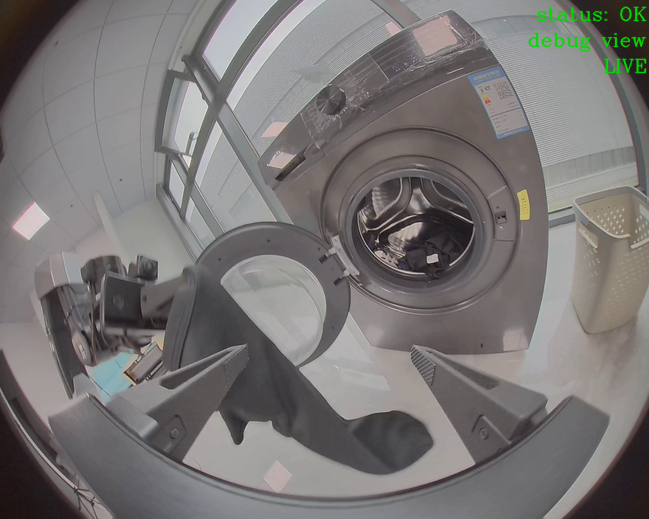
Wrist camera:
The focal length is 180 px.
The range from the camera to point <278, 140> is 38.0 cm.
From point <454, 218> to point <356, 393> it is 72.4 cm.
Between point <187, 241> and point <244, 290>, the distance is 379.3 cm.
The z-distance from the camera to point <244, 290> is 39.8 cm.
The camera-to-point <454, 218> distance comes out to 52.1 cm.
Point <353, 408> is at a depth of 50.1 cm.
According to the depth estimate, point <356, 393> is 55.2 cm from the camera.
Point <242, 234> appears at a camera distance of 39.3 cm.
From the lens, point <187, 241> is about 305.2 cm away.
